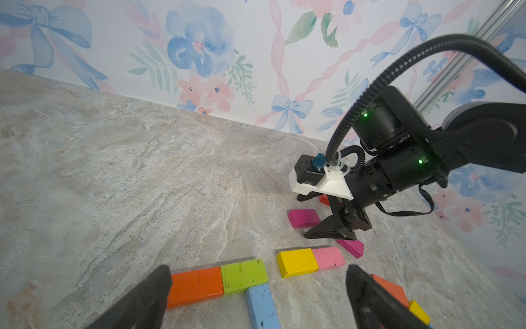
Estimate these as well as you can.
Calculate the distance from the orange block located at (195,285) to the blue block located at (262,306). A rough figure will do.
approx 80 millimetres
Please estimate the real-world length of the green block located at (244,274), taking its longest visible dimension. A rough figure will do.
Roughly 57 millimetres.
